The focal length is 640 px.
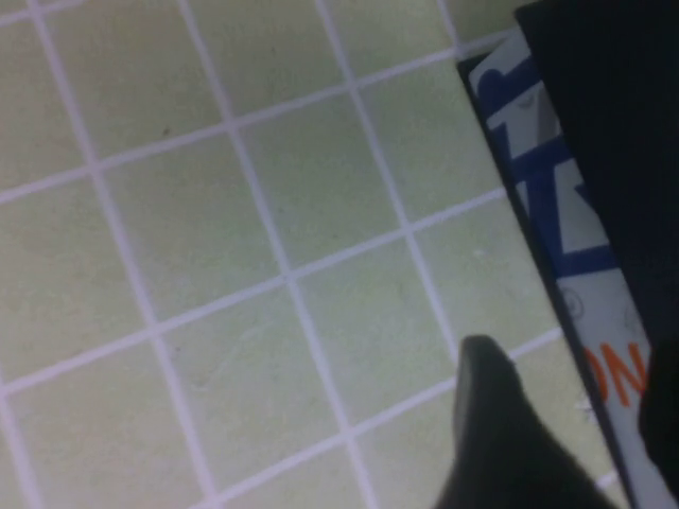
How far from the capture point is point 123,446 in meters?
0.174

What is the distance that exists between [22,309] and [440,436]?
0.124 meters

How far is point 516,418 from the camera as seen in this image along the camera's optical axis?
86 mm

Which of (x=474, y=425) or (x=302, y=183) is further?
(x=302, y=183)

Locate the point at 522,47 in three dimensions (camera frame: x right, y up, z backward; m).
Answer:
(0.055, 0.066, -0.193)

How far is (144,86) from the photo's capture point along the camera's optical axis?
0.190 meters

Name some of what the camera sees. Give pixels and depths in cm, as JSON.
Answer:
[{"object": "strip", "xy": [552, 212], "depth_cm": 19.8}]

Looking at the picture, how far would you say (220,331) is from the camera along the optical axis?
0.184 m

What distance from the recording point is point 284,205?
0.194 m

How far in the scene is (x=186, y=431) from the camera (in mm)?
179

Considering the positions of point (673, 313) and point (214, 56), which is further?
point (214, 56)

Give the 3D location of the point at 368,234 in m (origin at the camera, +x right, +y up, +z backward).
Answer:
(0.010, 0.010, -0.198)

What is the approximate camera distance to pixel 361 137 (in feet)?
0.665

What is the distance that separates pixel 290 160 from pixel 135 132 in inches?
1.79

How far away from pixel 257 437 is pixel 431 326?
0.062 metres

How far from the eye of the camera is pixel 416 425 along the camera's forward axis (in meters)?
0.193

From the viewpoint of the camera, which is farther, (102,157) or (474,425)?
(102,157)

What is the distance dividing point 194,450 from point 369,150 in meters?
0.104
